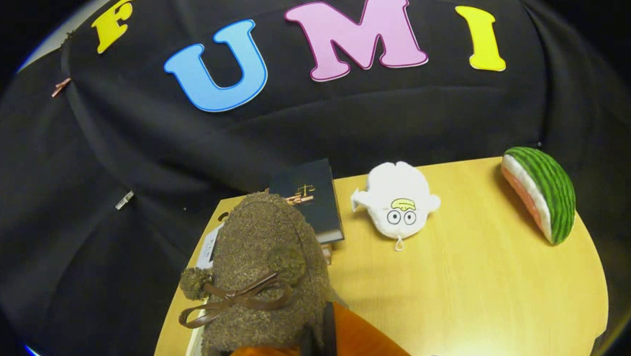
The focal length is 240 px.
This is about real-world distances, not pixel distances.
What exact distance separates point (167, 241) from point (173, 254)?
75 mm

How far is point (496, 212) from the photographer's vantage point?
45.3cm

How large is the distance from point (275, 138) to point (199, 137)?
0.895 feet

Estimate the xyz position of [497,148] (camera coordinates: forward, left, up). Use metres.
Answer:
(0.734, -0.718, 0.171)

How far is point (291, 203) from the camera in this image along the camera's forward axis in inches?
20.75

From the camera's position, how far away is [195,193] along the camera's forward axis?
34.90 inches

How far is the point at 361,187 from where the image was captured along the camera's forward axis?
0.687 metres

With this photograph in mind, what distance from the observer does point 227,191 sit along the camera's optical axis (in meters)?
0.896

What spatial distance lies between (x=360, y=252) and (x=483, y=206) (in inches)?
13.53

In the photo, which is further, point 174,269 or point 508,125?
point 174,269

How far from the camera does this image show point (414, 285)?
386mm

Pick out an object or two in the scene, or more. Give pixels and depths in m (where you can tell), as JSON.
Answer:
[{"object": "dark book", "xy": [311, 198], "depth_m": 0.523}, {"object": "wooden desk", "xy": [486, 302], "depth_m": 0.292}, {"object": "white plush toy", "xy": [397, 206], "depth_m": 0.459}, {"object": "watermelon-slice toy", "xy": [540, 190]}, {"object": "brown fuzzy shoe", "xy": [265, 267]}]

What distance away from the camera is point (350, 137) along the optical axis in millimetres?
749

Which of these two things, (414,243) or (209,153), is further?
(209,153)

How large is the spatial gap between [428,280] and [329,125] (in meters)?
0.566

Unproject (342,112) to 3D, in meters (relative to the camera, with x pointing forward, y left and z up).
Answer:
(0.698, -0.082, 0.234)

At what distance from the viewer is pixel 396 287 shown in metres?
0.397

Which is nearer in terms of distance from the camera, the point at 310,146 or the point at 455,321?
the point at 455,321
